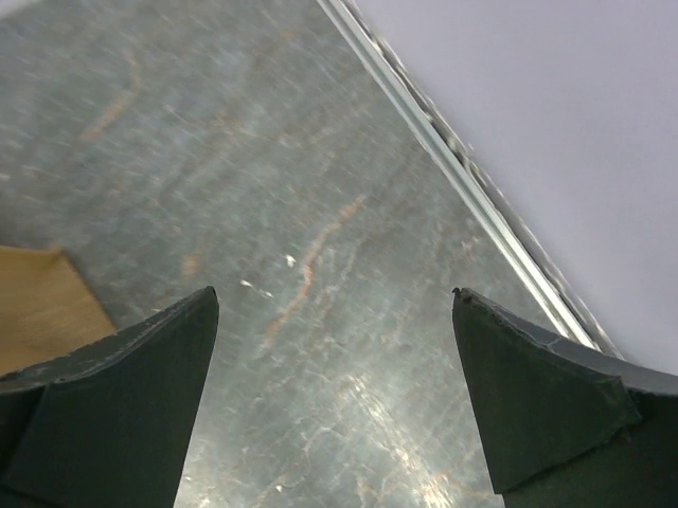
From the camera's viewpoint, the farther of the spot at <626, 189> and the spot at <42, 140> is the spot at <42, 140>.
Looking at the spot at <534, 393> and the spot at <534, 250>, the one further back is the spot at <534, 250>.
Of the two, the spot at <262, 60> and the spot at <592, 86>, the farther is the spot at <262, 60>.
